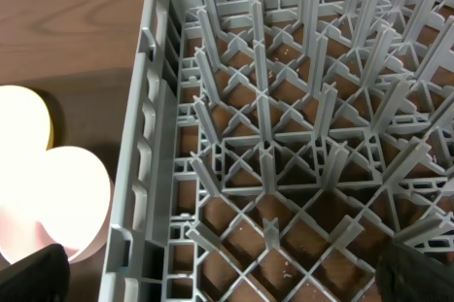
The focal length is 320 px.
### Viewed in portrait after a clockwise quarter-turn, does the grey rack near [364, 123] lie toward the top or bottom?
bottom

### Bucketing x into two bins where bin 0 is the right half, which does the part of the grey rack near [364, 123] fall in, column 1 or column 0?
column 0

